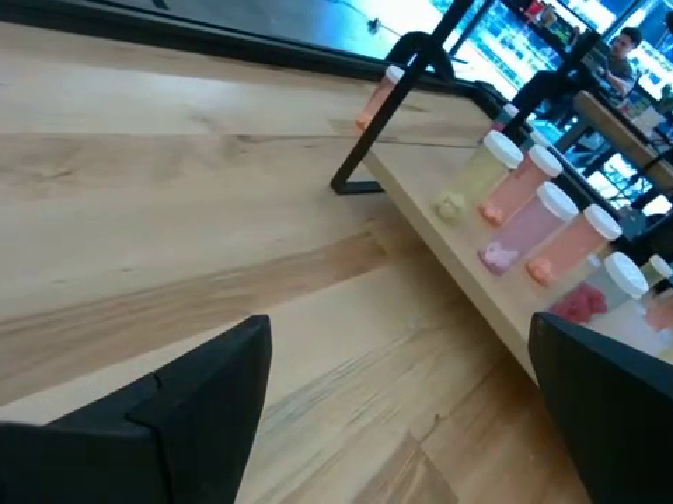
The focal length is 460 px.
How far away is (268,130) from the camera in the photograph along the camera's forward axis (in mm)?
342

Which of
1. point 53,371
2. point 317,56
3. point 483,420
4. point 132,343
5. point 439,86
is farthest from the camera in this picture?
point 439,86

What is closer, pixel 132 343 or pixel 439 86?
pixel 132 343

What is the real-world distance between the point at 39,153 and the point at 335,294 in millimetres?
165

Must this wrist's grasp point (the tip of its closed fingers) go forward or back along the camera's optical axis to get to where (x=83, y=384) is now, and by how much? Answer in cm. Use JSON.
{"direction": "forward", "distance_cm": 6.0}

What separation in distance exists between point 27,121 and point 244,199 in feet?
0.373

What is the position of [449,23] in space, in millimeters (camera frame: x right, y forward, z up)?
(65, 258, 132)

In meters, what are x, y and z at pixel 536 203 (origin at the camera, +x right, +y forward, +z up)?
(0.119, 0.265, 0.029)

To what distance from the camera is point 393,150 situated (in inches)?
12.83

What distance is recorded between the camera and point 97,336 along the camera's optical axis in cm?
18.3

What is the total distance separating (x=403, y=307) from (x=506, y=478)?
0.112 meters

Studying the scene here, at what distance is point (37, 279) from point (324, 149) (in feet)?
0.760

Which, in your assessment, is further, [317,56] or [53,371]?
[317,56]

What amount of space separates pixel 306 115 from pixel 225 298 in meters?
0.216

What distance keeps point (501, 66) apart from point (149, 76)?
3.656m

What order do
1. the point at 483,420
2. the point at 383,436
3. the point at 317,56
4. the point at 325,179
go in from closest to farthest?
the point at 383,436 → the point at 483,420 → the point at 325,179 → the point at 317,56

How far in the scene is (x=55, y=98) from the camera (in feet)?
0.825

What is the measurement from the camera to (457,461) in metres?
0.232

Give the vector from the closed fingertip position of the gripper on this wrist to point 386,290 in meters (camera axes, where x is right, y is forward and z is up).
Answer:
(0.017, 0.183, -0.005)

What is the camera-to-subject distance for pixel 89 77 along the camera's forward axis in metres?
0.276

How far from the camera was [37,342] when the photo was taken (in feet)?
0.559

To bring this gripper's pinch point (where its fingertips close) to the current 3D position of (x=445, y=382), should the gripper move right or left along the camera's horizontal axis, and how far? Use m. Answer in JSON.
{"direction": "right", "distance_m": 0.049}

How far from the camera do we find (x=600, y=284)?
245 mm

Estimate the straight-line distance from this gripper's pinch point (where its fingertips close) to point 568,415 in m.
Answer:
0.039

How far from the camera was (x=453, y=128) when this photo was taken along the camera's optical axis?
1.860ft

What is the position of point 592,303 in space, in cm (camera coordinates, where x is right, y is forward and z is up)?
(14.6, 25.1, -2.9)

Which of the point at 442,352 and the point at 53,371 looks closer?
the point at 53,371
